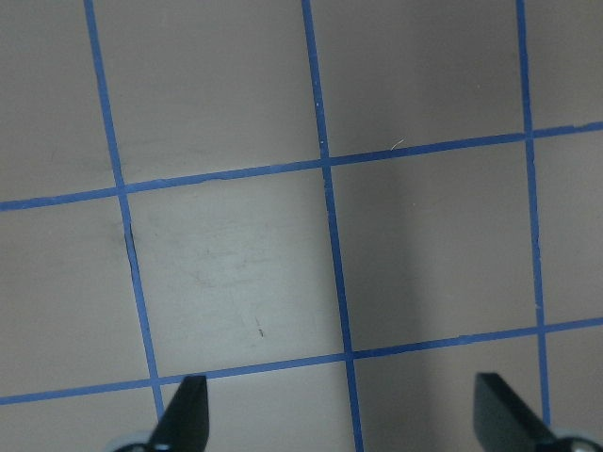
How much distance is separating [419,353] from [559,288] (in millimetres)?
188

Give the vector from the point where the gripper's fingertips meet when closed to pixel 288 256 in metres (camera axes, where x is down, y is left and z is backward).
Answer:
(-0.021, 0.032, -0.361)

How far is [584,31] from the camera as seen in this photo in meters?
0.499

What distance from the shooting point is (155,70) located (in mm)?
493

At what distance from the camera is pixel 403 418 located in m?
0.549

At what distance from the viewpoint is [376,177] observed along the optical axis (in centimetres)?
51.3

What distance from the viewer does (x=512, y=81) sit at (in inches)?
19.83

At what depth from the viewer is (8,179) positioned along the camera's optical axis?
50.3 centimetres

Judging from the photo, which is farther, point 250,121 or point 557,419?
point 557,419

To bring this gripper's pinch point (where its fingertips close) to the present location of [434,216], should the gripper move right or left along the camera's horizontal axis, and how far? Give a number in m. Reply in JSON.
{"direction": "right", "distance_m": 0.142}

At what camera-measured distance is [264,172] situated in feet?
1.672

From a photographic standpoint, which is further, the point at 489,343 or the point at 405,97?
the point at 489,343

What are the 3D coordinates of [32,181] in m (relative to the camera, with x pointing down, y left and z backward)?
(-0.051, 0.317, -0.504)

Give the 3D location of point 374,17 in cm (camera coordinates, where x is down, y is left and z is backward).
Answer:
(-23.5, -7.8, -49.2)

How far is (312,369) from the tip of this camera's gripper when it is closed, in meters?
0.398

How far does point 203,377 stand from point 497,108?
47.7 cm

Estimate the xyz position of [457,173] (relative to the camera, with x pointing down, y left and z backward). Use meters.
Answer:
(-0.061, -0.179, -0.515)

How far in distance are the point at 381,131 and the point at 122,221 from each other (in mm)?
320

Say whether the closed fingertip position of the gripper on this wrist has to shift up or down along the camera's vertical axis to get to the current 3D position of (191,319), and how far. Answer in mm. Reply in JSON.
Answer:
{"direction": "down", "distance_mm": 56}

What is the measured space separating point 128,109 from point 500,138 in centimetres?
43.2

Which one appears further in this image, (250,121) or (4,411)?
(4,411)

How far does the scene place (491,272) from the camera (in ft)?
1.737

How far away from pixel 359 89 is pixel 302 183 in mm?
125

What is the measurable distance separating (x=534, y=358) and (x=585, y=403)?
3.69 inches

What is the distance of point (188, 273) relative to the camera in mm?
521
